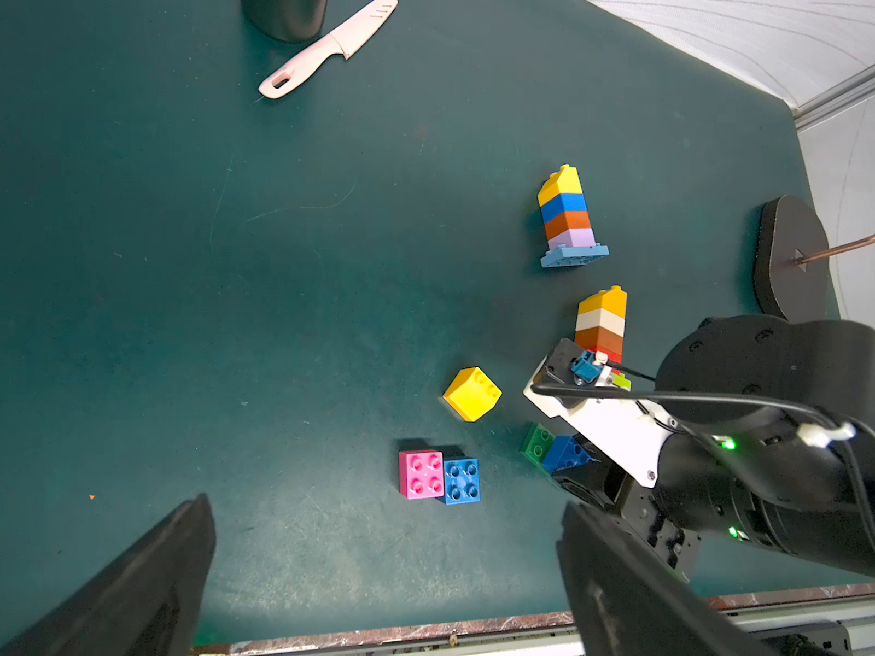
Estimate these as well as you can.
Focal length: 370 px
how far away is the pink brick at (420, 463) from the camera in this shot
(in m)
0.29 m

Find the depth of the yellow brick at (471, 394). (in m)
0.31 m

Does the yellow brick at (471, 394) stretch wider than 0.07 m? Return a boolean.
False

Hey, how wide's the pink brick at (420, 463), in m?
0.04 m

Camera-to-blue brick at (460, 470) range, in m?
0.31 m

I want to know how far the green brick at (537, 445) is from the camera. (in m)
0.34 m

